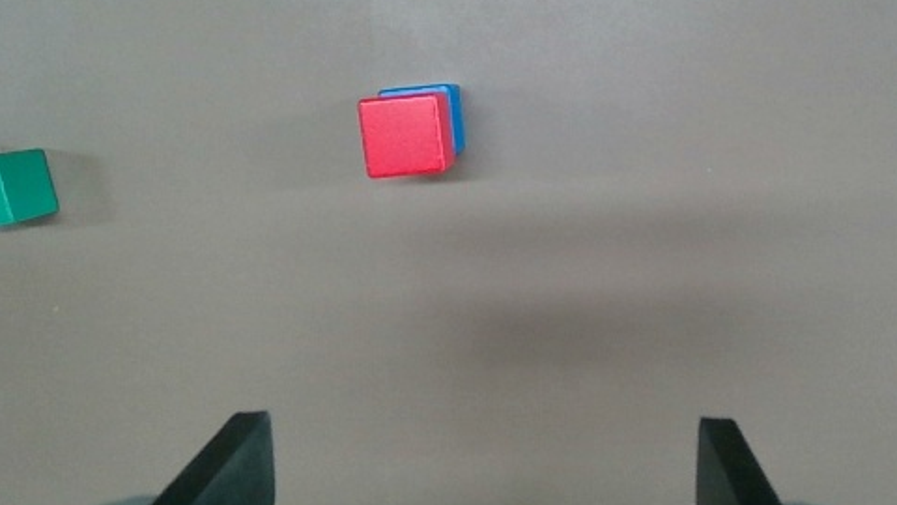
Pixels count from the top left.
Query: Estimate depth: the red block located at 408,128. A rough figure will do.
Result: Somewhere near 44 cm.
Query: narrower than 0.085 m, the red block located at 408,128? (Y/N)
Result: Y
